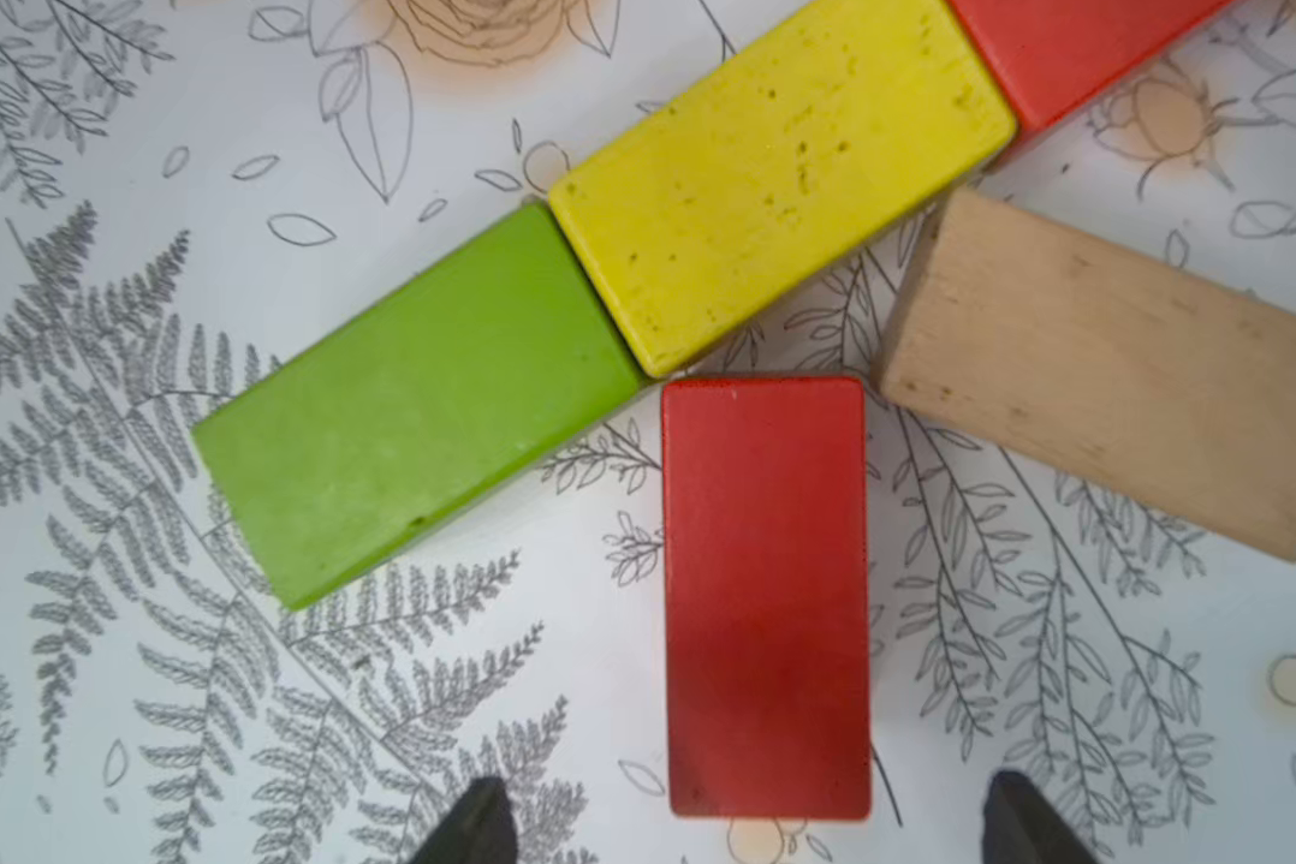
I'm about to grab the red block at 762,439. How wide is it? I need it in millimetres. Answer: 28 mm
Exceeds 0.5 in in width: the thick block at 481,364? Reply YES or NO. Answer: YES
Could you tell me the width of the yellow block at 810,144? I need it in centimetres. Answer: 3 cm
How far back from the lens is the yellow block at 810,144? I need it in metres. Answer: 0.11 m
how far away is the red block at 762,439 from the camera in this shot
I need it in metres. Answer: 0.11 m
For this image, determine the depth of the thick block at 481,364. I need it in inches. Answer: 5 in
